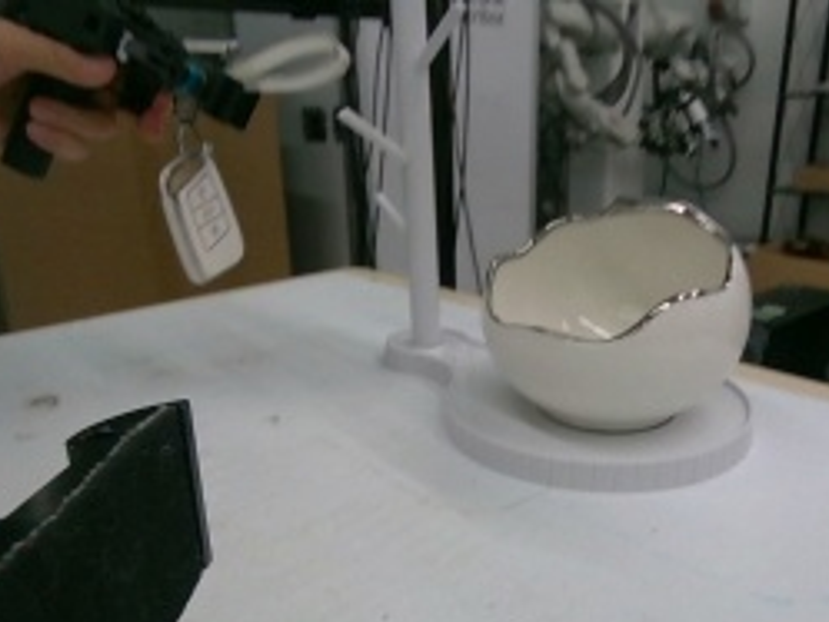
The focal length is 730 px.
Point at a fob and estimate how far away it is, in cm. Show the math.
Location: (201, 207)
Edges: (178, 159), (221, 274)
Span in pixels = √((221 - 178)² + (274 - 159)²) = 123 px
True span ≈ 6.3 cm
Distance = focal length · true span / span in pixels = 730 · 6.3 / 123 = 37.4 cm
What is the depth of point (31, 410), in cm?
43.8
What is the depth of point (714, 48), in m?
2.929
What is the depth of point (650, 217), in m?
0.384
